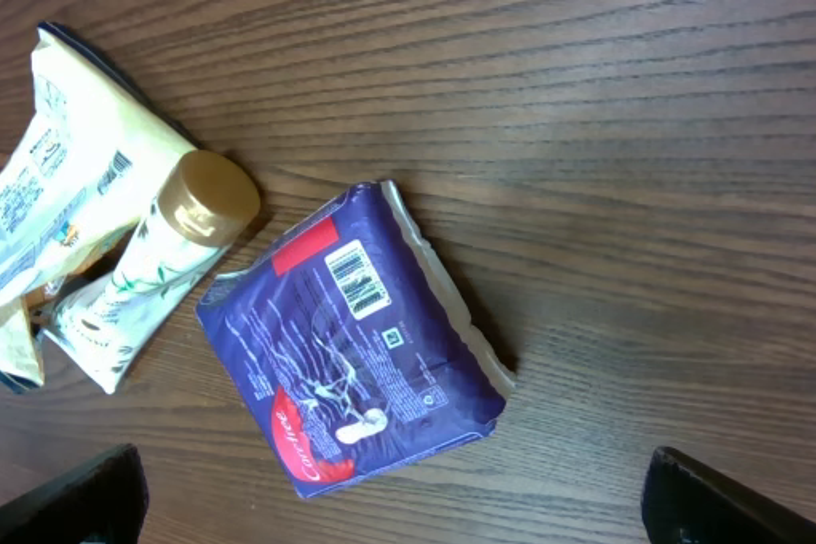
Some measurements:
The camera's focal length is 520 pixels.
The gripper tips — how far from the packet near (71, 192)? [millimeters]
305 millimeters
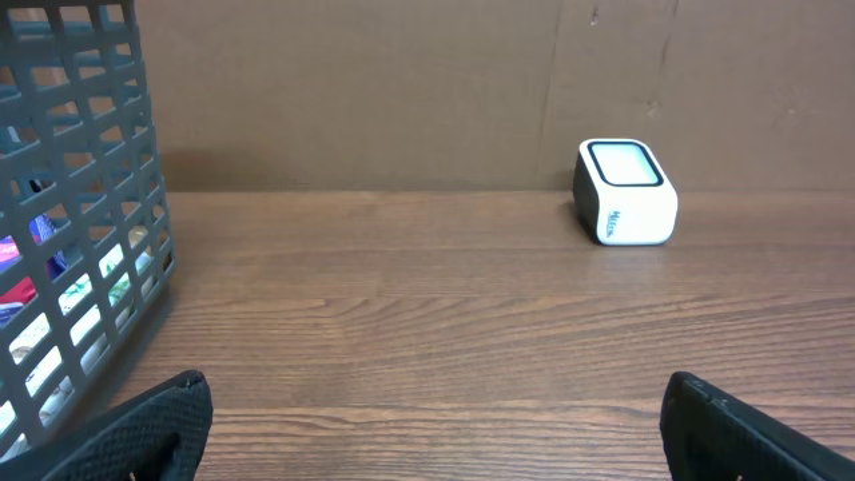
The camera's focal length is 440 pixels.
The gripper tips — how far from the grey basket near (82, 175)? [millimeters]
284 millimeters
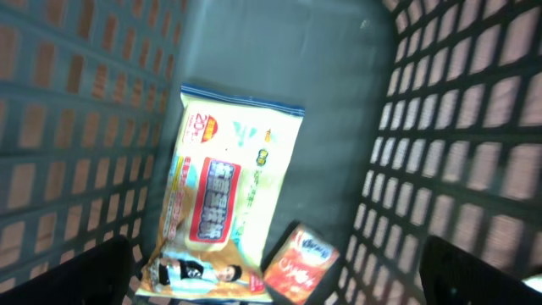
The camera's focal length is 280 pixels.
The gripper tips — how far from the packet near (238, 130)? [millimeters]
212 millimeters
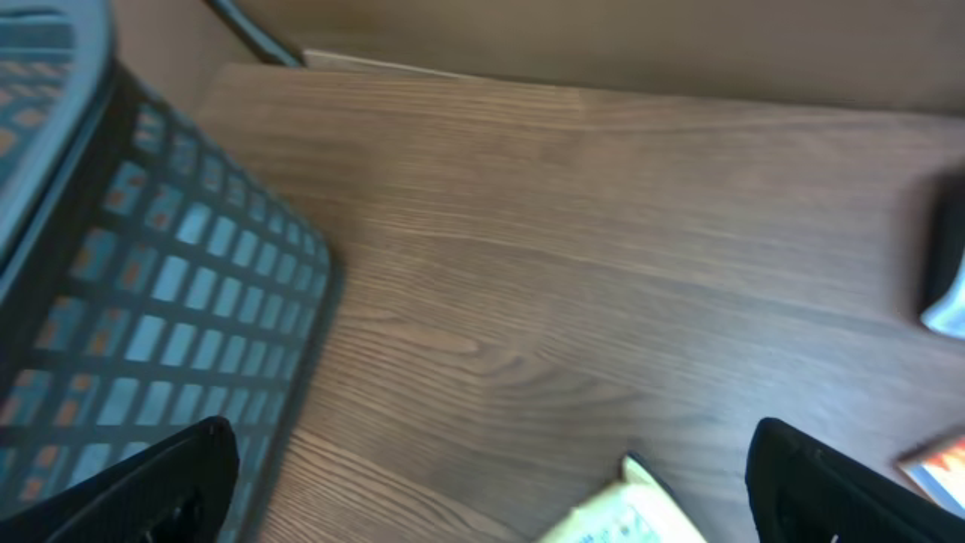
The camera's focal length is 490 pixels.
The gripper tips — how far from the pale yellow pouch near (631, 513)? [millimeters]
272 millimeters
